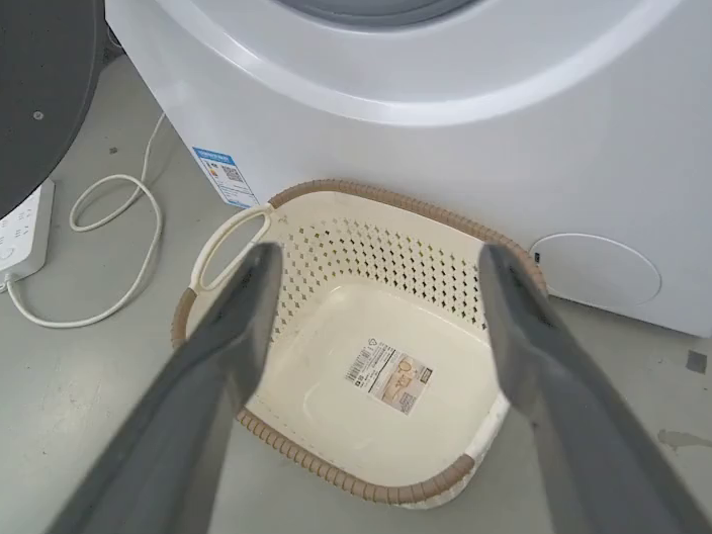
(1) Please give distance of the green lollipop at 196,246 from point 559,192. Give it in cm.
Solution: No green lollipop visible.
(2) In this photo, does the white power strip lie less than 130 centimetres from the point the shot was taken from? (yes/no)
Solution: Yes.
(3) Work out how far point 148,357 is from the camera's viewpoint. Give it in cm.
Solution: 63.9 centimetres.
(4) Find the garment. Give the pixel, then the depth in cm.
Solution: Not in frame.
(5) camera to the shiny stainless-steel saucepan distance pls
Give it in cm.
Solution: Not visible.
